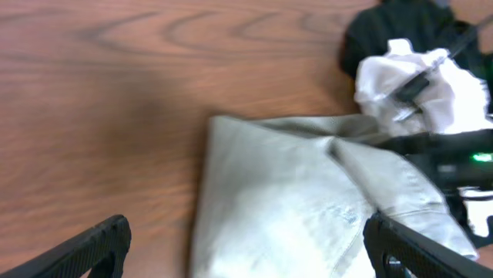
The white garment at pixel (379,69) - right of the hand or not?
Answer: Yes.
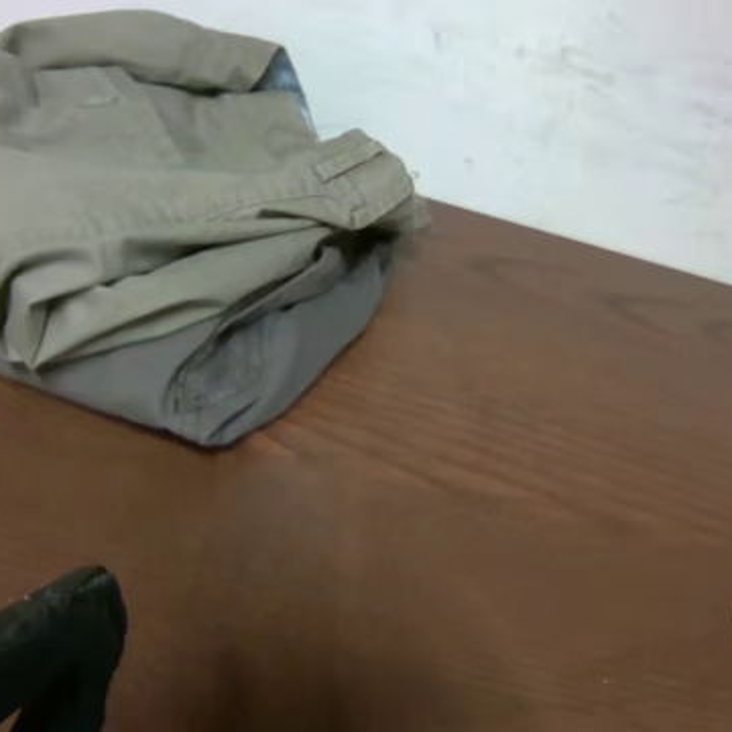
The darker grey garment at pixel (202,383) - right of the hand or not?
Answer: No.
